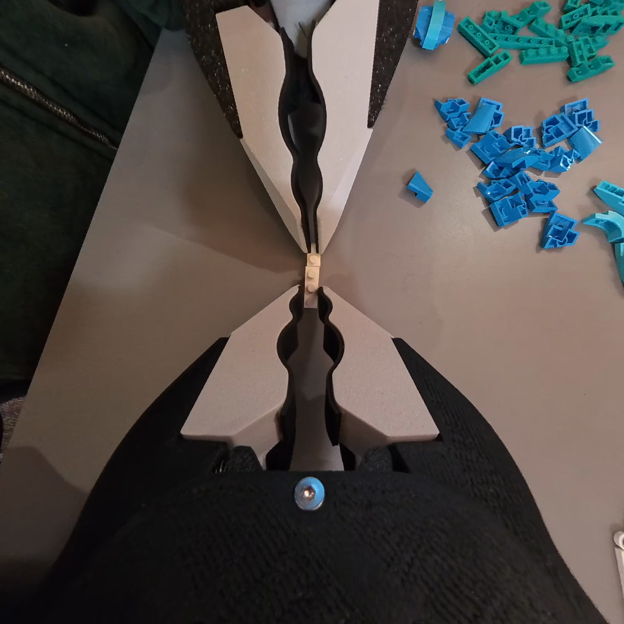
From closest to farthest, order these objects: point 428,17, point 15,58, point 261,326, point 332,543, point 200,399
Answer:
point 332,543
point 200,399
point 261,326
point 15,58
point 428,17

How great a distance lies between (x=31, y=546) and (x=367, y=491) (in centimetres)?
19.9

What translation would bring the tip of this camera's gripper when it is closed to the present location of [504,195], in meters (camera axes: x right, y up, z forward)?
(0.124, 0.061, 0.015)

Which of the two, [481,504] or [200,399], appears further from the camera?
[200,399]

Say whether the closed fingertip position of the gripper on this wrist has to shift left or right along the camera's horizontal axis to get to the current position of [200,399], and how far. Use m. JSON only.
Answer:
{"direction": "left", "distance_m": 0.031}

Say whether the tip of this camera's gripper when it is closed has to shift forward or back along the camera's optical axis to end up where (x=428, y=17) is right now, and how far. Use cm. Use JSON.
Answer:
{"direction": "forward", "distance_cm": 2.3}

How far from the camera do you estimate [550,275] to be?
0.536 feet

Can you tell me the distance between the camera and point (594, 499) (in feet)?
0.47

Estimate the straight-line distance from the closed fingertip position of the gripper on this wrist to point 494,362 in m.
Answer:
0.12

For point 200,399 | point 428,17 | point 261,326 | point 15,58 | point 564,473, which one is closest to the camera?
point 200,399

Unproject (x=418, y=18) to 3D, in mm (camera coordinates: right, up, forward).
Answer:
(71, 197, 176)

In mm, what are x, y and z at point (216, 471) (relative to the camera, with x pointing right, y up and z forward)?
(-21, -36, 59)

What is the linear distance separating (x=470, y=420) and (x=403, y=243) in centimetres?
12.2

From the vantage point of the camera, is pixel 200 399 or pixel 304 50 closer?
pixel 200 399

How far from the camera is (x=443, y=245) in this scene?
0.17 m

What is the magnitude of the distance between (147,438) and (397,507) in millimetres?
58

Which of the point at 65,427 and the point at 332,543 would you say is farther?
the point at 65,427

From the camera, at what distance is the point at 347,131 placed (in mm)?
115

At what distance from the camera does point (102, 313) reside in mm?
155

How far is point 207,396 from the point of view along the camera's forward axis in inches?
2.91

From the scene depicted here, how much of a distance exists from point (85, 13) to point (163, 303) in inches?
7.02

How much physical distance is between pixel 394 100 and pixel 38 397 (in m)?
0.29

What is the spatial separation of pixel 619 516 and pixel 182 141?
1.116ft

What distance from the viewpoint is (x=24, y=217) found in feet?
0.46

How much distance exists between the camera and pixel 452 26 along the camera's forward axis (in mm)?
173

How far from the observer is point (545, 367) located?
0.15 meters

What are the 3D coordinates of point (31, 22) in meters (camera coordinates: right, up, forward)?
(-0.130, 0.134, 0.121)
